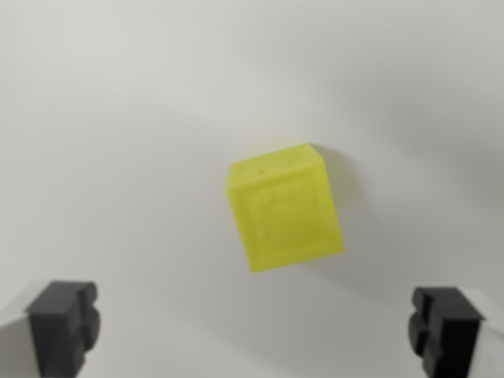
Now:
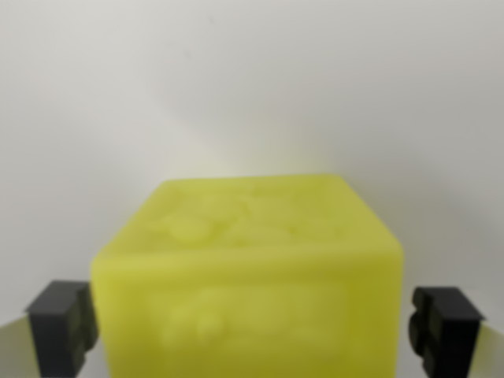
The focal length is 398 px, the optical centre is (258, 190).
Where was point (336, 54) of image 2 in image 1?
[297, 90]
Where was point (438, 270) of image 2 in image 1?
[369, 175]
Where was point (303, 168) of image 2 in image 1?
[295, 143]
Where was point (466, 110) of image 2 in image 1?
[360, 100]
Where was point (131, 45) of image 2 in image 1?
[209, 107]
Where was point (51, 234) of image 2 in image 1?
[188, 199]
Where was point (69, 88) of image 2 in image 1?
[186, 132]
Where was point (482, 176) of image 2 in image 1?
[376, 127]
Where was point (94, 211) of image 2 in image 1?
[206, 184]
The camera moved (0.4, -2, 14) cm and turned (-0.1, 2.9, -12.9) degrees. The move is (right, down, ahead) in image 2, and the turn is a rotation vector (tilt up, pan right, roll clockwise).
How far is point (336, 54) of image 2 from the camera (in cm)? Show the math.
Same point in image 1: (297, 90)
Lens distortion: small
Corrected for the turn = (297, 90) rotated by (0.1, -2.9, 12.9) degrees = (298, 99)
Parallax in y = 99 − 54 = 45 px
Pixels from centre = 99 − 190 = -91 px
Depth = (focal length × move down − pixels from centre × move ahead) / parallax = (398 × (-2) − (-91) × 14) / 45 = (-796 − (-1274)) / 45 = 478 / 45 = 10.6 cm
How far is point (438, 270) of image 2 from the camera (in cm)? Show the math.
Same point in image 1: (369, 175)
Lens distortion: small
Corrected for the turn = (369, 175) rotated by (0.1, -2.9, 12.9) degrees = (348, 197)
Parallax in x = 348 − 438 = -90 px
Pixels from centre = 348 − 258 = 90 px
Depth = (focal length × move right − pixels from centre × move ahead) / parallax = (398 × 0.4 − 90 × 14) / (-90) = (159.2 − 1260) / (-90) = -1100.8 / (-90) = 12.2 cm
